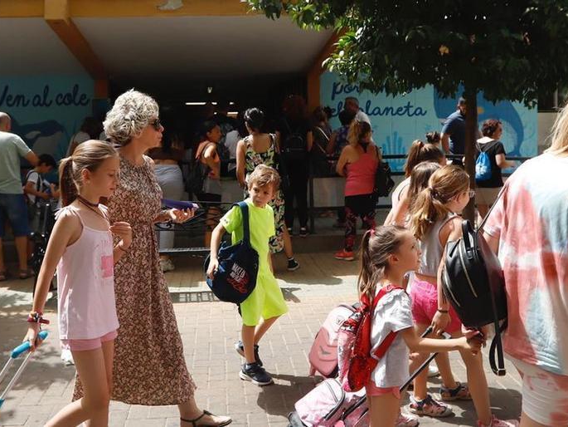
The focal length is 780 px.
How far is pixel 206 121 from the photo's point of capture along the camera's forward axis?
12050mm

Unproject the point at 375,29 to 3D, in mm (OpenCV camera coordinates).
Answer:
(649, -1306, 5518)

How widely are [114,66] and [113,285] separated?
10.9m

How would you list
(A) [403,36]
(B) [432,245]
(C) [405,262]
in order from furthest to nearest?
(A) [403,36] → (B) [432,245] → (C) [405,262]

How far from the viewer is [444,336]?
4814mm

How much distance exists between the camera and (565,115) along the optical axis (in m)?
2.68

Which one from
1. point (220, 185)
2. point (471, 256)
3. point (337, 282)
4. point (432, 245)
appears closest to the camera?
point (471, 256)

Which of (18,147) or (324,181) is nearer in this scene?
(18,147)

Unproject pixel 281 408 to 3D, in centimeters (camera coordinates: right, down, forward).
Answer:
(-2, 118, 472)

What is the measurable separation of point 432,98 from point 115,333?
11466 millimetres

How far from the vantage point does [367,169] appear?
9435mm

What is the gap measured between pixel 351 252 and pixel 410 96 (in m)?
5.01

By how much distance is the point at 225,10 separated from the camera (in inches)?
392

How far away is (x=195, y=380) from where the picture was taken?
5.29 metres

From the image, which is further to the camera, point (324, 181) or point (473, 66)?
point (324, 181)

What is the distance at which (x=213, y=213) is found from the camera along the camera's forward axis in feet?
30.8

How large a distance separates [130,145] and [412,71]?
2404 mm

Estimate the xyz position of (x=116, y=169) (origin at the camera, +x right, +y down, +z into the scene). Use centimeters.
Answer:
(-75, -20, 348)

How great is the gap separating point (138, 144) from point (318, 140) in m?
7.65

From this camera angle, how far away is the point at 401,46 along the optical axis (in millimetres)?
5303

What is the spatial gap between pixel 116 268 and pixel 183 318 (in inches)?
131

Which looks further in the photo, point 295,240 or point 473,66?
point 295,240

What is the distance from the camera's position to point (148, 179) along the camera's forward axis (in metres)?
4.07
